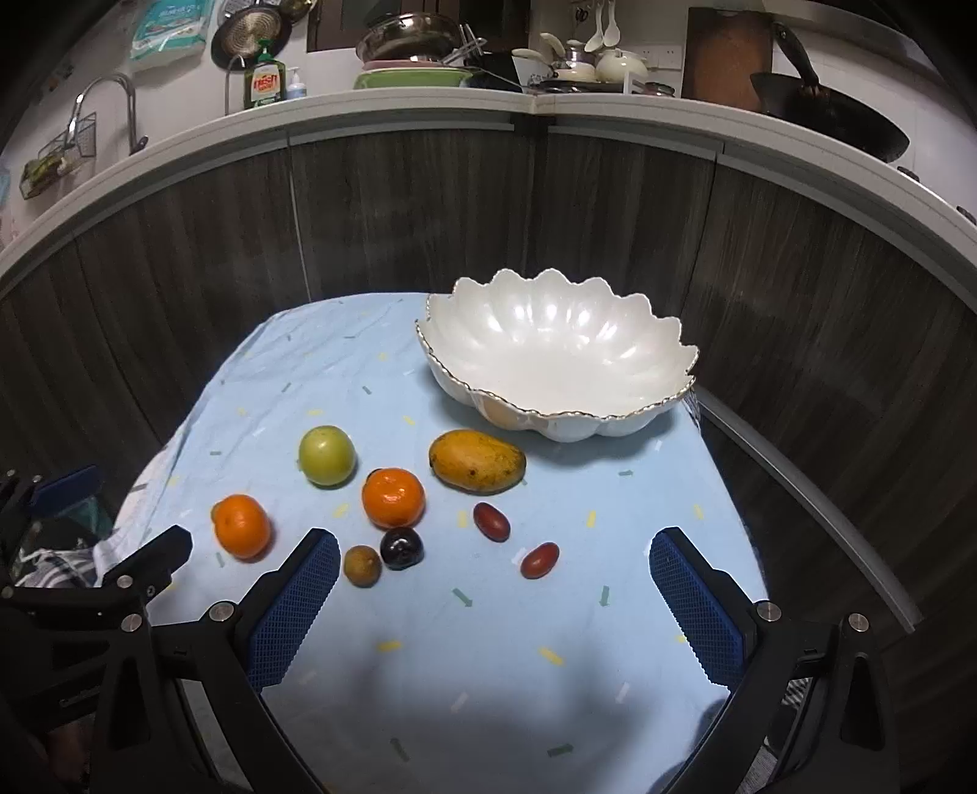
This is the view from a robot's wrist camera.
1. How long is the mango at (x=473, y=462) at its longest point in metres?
0.074
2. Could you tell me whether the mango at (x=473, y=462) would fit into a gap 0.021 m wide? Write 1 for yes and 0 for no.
0
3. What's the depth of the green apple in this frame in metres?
0.269
